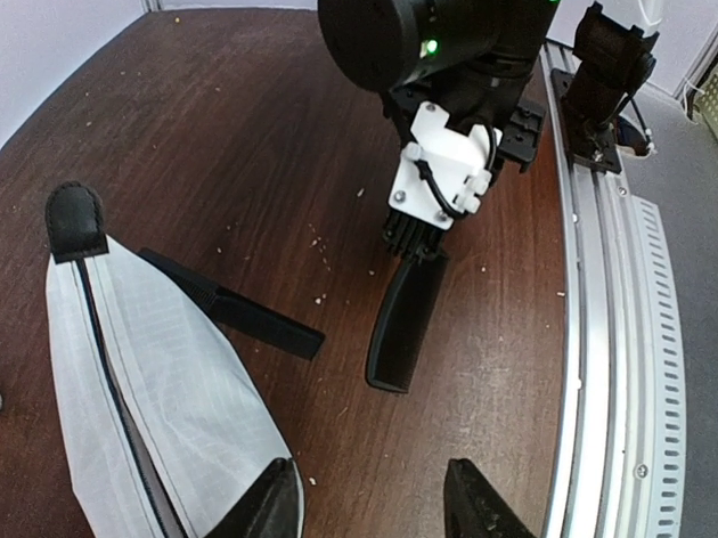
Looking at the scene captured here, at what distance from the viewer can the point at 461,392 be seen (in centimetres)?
23.8

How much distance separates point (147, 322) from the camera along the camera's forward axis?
0.537 ft

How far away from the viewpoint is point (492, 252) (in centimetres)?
29.4

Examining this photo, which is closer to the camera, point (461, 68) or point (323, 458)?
point (461, 68)

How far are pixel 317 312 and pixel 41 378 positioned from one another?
0.764 feet

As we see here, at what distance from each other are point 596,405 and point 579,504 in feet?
0.241

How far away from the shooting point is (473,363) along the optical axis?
0.249 metres

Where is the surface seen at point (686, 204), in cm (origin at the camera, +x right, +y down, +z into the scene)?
(38.9, -8.0, 33.7)

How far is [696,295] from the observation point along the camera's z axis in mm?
276

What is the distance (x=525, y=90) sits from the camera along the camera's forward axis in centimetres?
41.9

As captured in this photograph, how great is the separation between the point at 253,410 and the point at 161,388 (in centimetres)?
4.7

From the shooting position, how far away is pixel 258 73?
411 millimetres

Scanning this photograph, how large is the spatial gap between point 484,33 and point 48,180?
44.3 centimetres

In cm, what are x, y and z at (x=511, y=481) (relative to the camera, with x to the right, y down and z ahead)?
(9.8, 13.7, 20.8)

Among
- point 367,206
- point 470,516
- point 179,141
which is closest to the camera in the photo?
point 470,516

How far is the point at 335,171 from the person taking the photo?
0.330 m

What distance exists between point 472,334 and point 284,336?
0.427ft

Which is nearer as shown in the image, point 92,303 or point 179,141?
point 92,303

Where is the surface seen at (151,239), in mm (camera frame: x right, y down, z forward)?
(-174, -25, 290)

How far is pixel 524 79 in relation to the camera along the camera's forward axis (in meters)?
0.187

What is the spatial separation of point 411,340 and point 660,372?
0.215 meters

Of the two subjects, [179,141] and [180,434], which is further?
[179,141]

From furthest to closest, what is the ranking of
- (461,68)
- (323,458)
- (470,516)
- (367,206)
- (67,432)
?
(367,206)
(323,458)
(461,68)
(67,432)
(470,516)
